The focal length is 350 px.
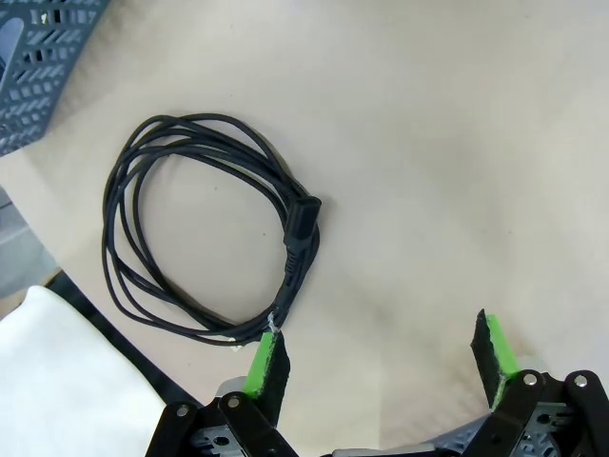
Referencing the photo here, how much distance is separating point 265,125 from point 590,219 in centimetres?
23.0

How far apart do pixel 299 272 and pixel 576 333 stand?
0.767 ft

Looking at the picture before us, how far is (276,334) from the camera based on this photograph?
0.131 metres

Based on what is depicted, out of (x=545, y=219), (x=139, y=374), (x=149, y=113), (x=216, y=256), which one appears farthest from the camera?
(x=139, y=374)

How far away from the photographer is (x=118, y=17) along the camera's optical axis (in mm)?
196

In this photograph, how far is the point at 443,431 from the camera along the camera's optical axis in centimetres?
28.4

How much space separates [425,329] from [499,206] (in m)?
0.106

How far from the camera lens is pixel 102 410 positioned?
0.276 metres

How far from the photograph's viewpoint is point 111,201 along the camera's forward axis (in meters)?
0.234

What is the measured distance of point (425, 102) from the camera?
0.181 m

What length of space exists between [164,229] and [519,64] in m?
0.275

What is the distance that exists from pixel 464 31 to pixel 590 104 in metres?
0.095

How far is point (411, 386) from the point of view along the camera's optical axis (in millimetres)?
266

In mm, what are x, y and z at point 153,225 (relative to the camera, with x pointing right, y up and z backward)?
(-122, 7, -259)

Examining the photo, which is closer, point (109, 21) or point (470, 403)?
point (109, 21)

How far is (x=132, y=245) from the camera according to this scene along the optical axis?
264 millimetres

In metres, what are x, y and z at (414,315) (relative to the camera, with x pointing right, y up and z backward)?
(0.079, -0.059, -0.238)

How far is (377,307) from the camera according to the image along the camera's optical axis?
0.242 metres

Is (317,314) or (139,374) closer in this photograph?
(317,314)

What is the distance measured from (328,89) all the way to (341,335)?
179 mm

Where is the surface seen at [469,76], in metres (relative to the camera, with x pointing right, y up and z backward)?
(0.094, 0.091, -0.169)

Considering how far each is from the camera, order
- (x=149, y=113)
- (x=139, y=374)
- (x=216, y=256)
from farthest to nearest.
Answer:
(x=139, y=374) → (x=216, y=256) → (x=149, y=113)

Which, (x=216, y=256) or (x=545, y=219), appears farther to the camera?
(x=216, y=256)
